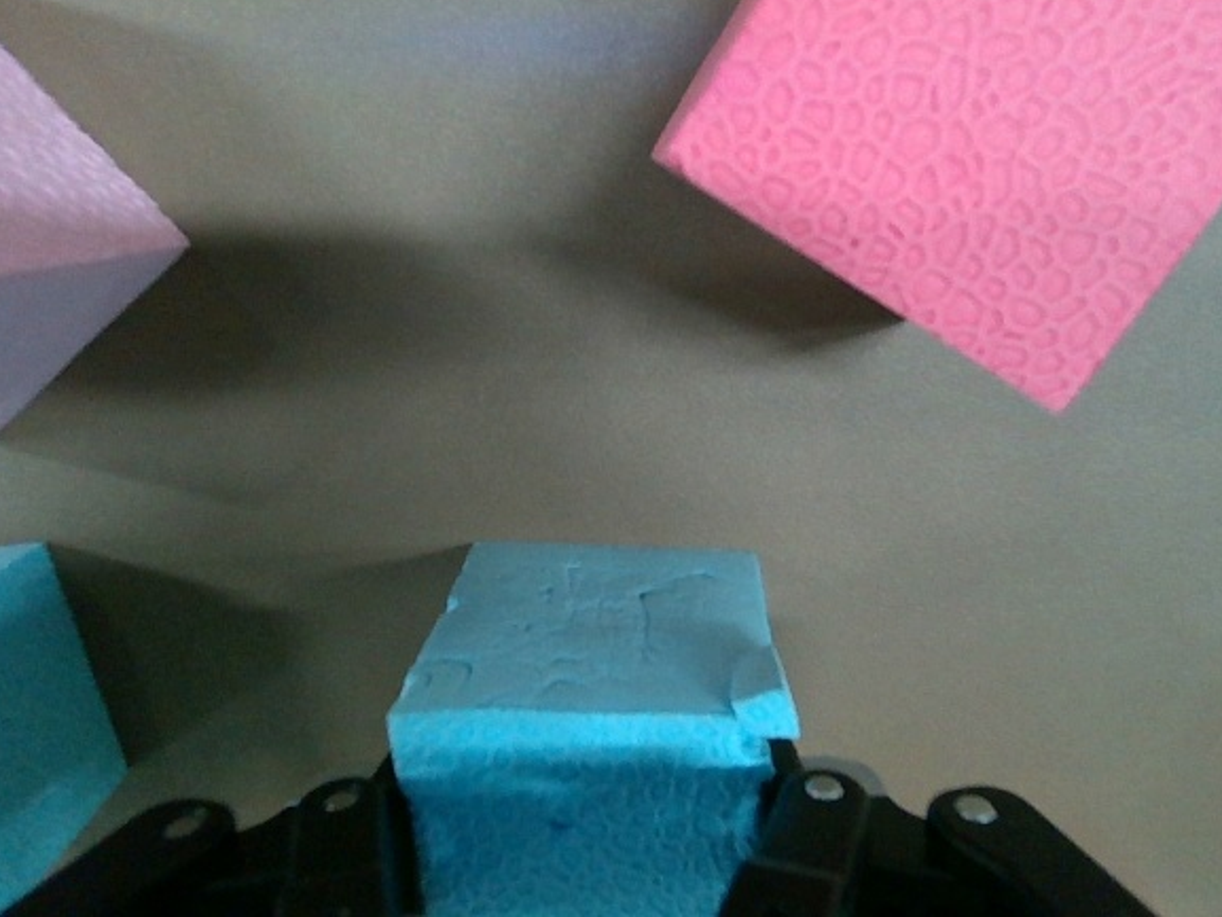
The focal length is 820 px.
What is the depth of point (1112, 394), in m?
0.16
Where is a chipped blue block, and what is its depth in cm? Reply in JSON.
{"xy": [594, 706], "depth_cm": 11.6}
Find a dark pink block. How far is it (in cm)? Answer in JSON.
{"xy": [994, 106], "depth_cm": 9.1}
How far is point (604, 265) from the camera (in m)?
0.15
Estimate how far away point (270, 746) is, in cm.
18.3
